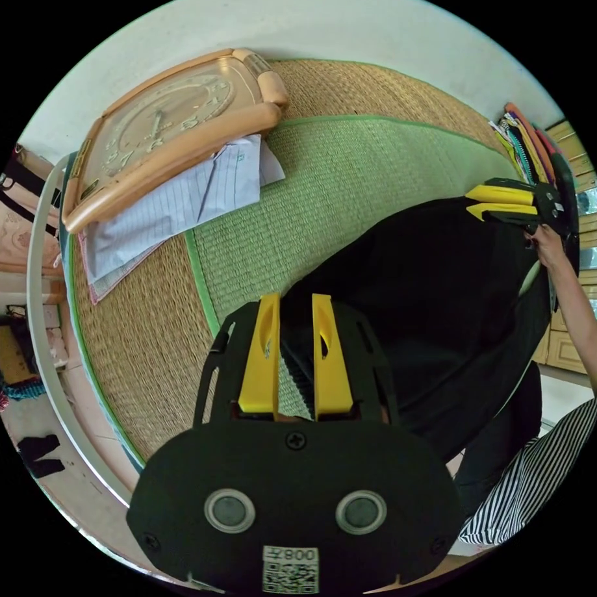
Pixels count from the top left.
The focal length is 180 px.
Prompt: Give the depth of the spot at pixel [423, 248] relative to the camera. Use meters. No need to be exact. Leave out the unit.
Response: 0.21

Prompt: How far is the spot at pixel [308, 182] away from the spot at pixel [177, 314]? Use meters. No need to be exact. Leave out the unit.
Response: 0.23

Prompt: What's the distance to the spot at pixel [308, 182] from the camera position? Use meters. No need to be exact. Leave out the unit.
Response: 0.20

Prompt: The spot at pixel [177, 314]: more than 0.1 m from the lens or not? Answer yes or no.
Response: Yes.

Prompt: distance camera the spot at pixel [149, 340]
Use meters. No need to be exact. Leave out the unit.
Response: 0.18

